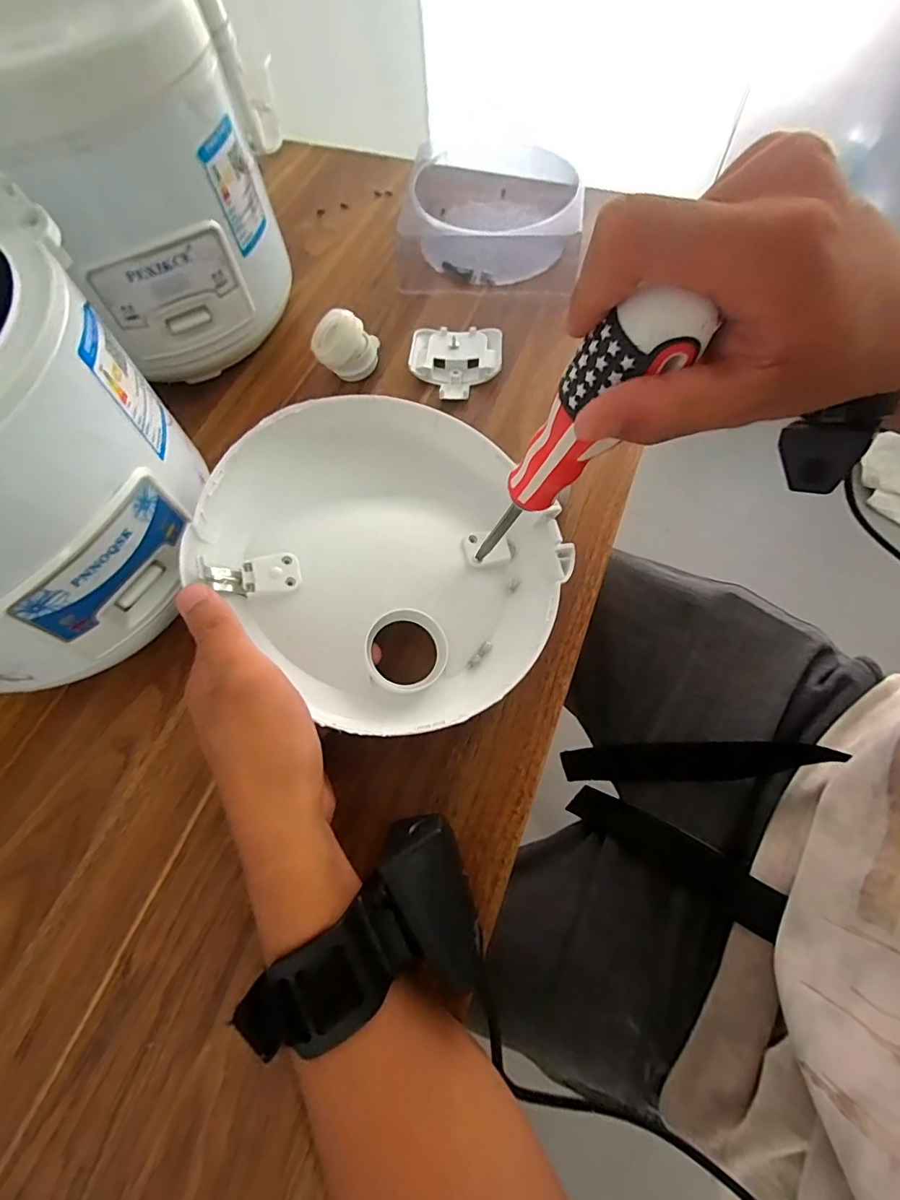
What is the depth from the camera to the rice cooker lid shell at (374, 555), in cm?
30.1
